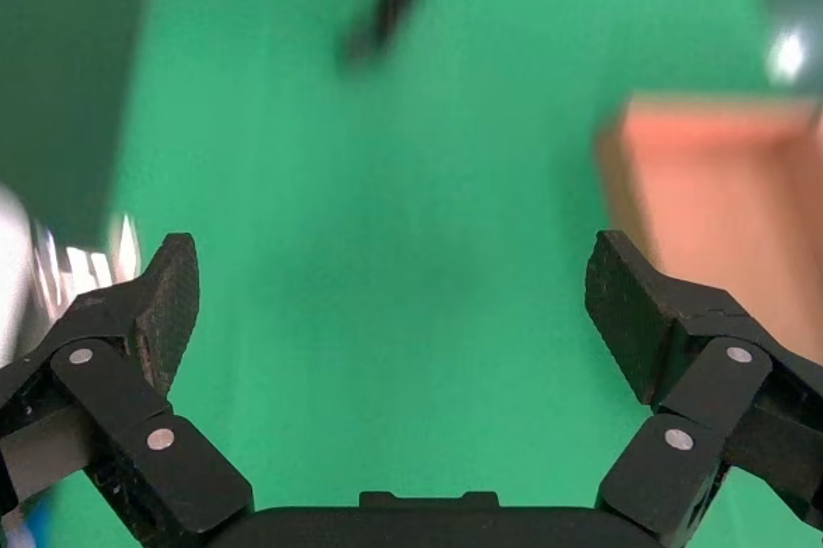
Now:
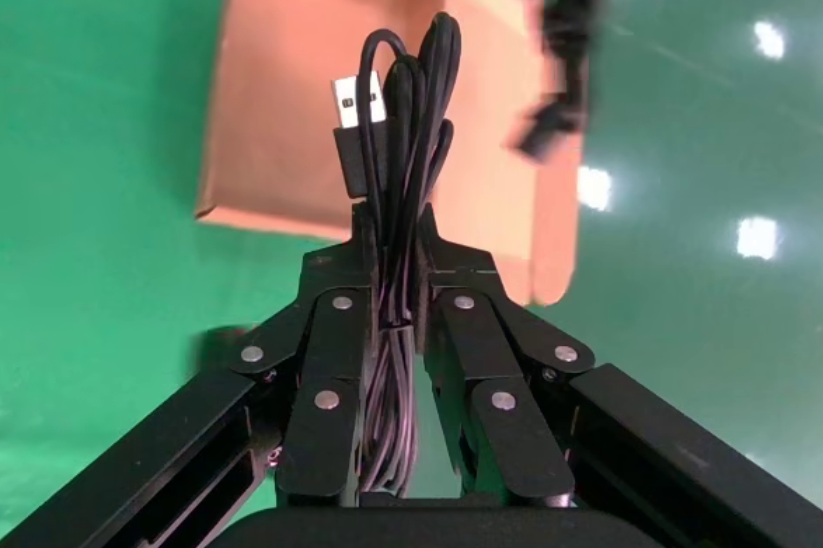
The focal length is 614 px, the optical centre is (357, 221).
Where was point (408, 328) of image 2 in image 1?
moved
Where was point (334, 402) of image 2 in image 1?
on the gripper
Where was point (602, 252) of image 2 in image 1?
out of view
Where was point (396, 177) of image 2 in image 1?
moved
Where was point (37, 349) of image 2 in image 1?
hidden
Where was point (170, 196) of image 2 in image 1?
hidden
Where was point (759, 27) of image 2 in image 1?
out of view
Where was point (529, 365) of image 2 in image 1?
on the gripper
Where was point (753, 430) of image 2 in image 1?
out of view
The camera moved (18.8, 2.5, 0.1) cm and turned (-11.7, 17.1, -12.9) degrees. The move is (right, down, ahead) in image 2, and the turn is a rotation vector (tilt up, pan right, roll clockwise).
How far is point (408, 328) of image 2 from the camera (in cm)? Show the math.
Match in image 1: it moved, so can't triangulate
Depth by eye ~ 14.2 cm
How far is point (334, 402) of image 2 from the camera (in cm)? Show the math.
Match in image 1: it moves with the camera, so can't triangulate
Depth by eye ~ 8.6 cm
